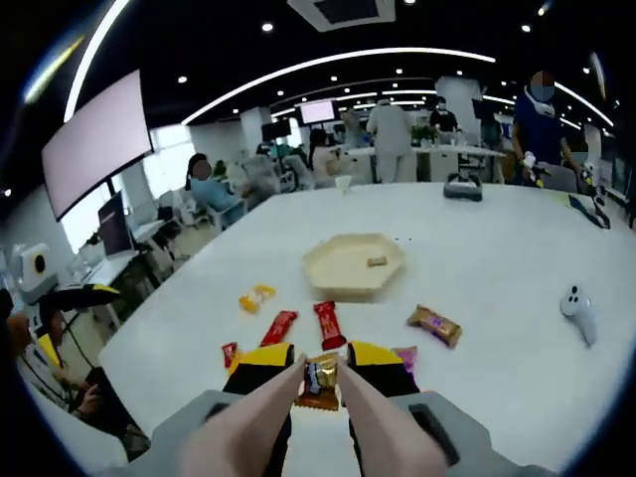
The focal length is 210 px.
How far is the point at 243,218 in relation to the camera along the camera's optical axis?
3.121ft

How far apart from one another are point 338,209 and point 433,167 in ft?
7.281

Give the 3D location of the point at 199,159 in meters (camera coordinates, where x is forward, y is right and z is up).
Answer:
(1.514, -1.080, 0.765)

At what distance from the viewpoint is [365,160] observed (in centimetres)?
251.8

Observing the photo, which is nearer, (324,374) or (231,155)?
(324,374)

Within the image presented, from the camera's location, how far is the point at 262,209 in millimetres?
1017

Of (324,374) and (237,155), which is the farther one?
(237,155)

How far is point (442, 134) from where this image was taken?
2.756 metres

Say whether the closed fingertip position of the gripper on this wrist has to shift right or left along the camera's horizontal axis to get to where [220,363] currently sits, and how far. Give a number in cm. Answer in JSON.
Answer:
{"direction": "left", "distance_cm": 17.8}

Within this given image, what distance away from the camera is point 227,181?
132.07 inches

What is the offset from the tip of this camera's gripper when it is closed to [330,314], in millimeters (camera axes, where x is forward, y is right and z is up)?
(198, 3, -54)

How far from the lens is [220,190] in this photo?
1704 millimetres

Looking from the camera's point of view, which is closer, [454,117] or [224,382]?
[224,382]

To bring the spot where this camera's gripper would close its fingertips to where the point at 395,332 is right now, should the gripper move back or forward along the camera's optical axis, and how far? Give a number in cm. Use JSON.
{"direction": "forward", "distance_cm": 15.5}

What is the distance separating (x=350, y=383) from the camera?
69 millimetres

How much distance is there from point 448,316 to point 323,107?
3.024 m

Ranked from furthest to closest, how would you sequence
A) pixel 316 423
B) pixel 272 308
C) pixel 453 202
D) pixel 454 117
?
1. pixel 454 117
2. pixel 453 202
3. pixel 272 308
4. pixel 316 423

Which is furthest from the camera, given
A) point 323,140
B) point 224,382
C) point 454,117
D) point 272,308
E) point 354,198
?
point 454,117

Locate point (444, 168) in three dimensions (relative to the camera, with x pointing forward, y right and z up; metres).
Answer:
(2.249, 1.584, 1.005)

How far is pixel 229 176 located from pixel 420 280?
3457 mm

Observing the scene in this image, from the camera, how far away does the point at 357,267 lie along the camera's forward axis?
43.7 centimetres

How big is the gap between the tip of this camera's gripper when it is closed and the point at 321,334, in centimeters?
19.9

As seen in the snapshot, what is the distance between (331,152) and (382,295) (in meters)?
2.318

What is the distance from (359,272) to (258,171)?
7.862 ft

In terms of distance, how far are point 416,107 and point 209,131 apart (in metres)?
6.298

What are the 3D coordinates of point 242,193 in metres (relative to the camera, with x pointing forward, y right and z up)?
(1.943, -0.782, 0.527)

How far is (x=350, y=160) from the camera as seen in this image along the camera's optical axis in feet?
8.347
